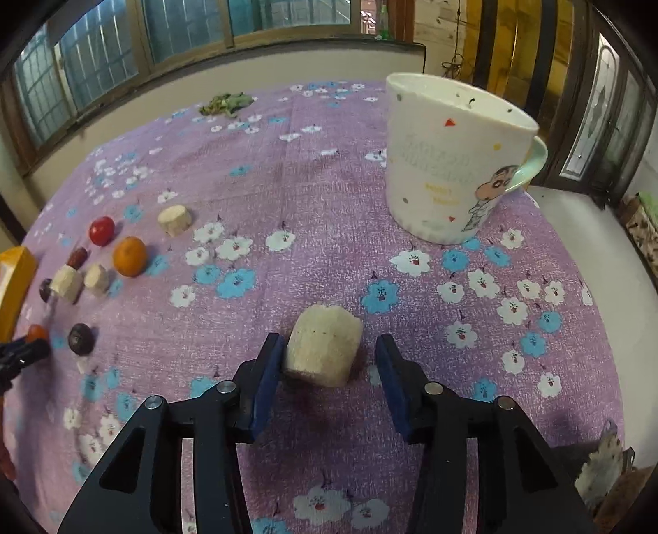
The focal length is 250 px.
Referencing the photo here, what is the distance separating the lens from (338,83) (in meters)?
0.442

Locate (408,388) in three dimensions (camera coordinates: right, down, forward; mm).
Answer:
(28, 39, 77)

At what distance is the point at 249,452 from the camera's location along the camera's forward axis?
98 millimetres

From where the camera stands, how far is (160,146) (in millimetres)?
322

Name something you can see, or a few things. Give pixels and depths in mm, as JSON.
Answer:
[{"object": "white cartoon mug", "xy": [452, 160], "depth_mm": 110}, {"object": "pale chunk", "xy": [323, 349], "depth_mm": 103}]

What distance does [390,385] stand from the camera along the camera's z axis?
0.089 m

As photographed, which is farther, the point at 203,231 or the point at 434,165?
the point at 203,231

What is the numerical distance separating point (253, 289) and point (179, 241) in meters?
0.088

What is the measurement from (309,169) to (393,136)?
4.45 inches

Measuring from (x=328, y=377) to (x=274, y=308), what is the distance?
5.9 centimetres

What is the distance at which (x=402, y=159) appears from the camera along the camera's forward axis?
135 millimetres

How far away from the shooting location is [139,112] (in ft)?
2.691

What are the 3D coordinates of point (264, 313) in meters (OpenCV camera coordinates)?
(-0.037, 0.023, 0.144)

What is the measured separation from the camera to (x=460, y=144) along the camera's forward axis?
0.100 m

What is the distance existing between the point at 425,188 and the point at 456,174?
0.024m

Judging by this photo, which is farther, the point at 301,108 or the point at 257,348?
the point at 301,108

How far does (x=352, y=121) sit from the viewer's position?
30.0cm
